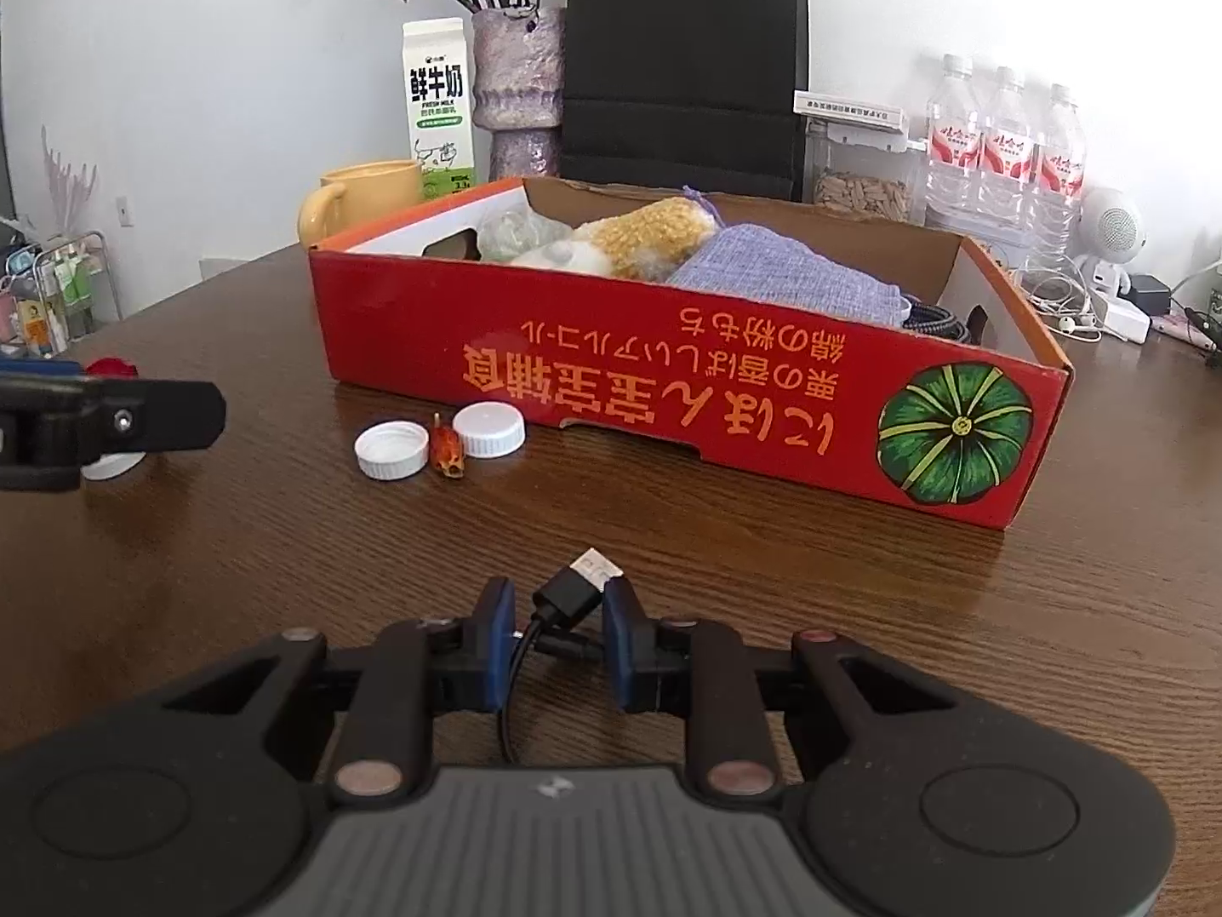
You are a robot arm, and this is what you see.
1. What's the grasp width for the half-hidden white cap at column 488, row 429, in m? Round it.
My estimate is 0.03 metres.
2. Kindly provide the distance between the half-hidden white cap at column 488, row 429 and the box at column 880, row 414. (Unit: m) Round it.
My estimate is 0.15 metres.
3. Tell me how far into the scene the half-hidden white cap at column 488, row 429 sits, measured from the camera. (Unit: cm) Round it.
Its depth is about 25 centimetres.
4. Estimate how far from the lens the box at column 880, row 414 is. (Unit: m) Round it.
I'd say 0.20 metres.
